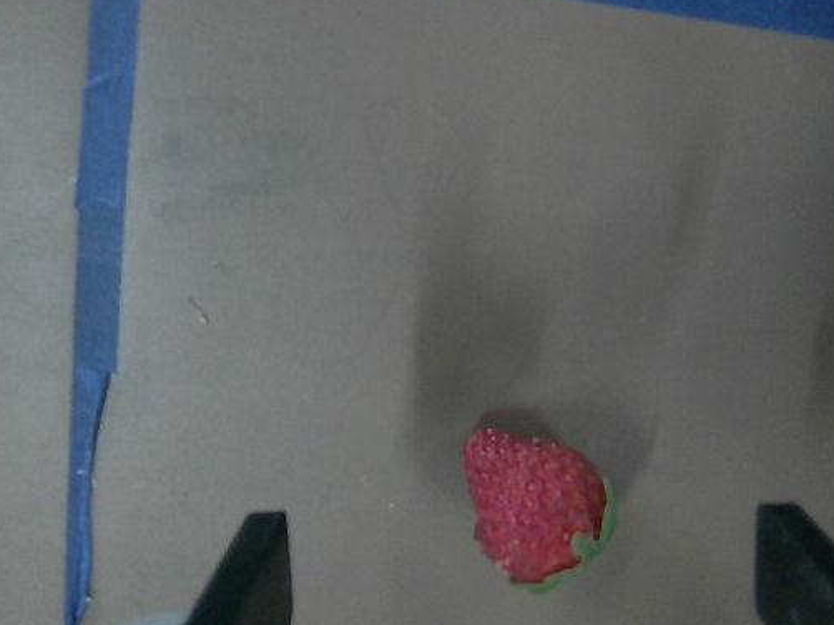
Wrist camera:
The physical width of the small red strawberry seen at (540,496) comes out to 4 centimeters.
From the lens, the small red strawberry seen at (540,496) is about 17 centimeters away.
